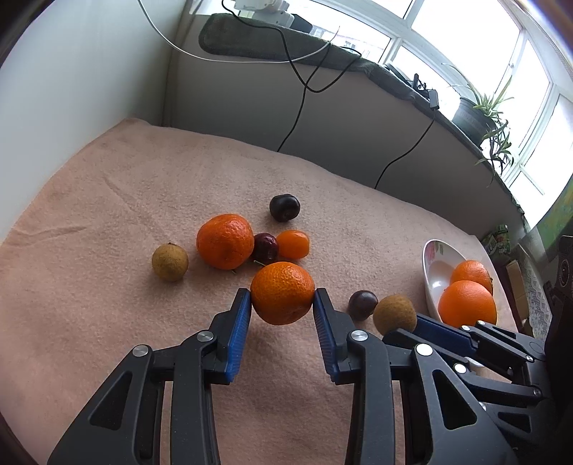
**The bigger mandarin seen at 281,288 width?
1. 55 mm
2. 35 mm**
2.

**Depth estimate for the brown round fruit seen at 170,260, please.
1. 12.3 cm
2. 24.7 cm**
1.

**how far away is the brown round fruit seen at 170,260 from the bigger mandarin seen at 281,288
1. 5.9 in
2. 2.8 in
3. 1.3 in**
2.

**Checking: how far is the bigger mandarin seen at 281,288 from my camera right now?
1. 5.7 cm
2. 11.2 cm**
2.

